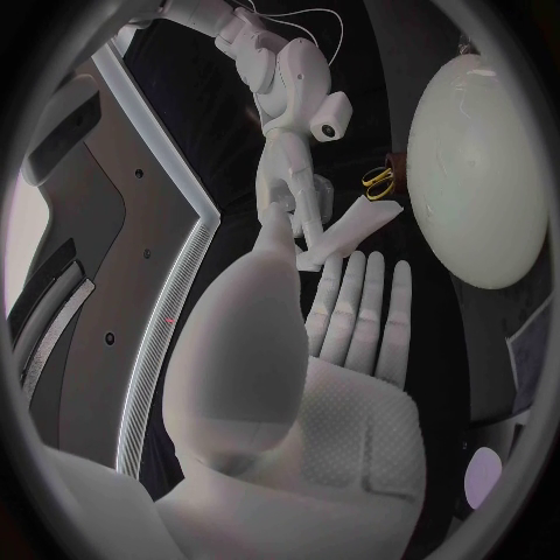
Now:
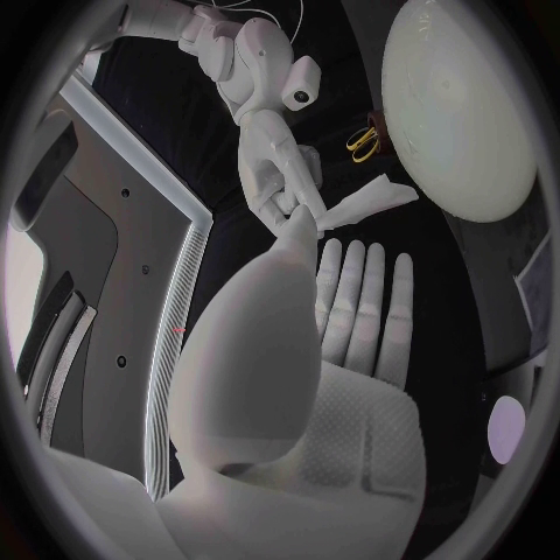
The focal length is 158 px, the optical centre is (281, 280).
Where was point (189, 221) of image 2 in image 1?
[197, 216]
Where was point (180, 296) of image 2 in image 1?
[177, 287]
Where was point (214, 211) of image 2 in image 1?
[222, 212]
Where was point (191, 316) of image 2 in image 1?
[186, 310]
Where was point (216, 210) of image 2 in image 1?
[225, 211]
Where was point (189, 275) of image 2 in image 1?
[189, 269]
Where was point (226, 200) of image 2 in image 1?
[236, 203]
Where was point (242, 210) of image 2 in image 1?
[249, 218]
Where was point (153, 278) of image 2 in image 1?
[153, 263]
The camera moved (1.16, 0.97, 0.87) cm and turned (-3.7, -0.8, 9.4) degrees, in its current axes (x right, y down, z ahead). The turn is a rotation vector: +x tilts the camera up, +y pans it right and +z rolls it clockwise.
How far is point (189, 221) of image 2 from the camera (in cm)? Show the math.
Same point in image 1: (197, 216)
Lens distortion: too large to triangulate
Depth ≈ 133.2 cm
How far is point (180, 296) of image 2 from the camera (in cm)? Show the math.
Same point in image 1: (177, 287)
Lens distortion: too large to triangulate
Depth ≈ 125.2 cm
